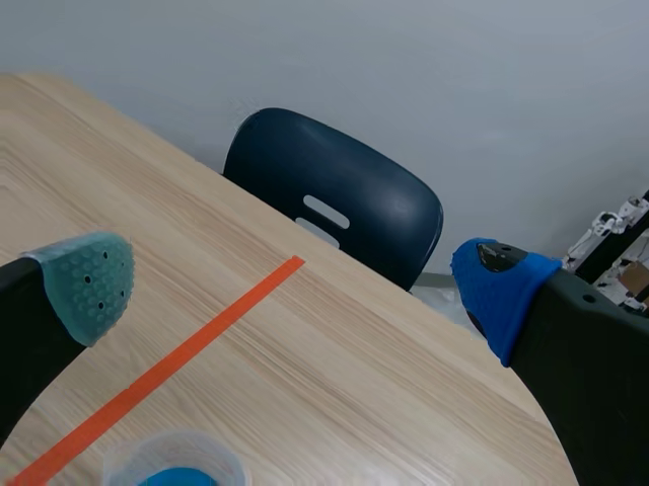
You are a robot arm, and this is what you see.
Which is more close to camera, the point at column 531, row 320 or the dark chair @ column 335, row 218?
Answer: point at column 531, row 320
What's the range from the camera to the point at column 430, row 133 (inches)? Digits only.
Answer: 50.1
So how far is the point at column 531, row 320 from the dark chair @ column 335, row 218 (inches)? Digits only.
Answer: 27.9
Kindly provide the distance between the point at column 430, row 133 and the point at column 134, row 113. Give it in inches. Digits only.
Answer: 34.2
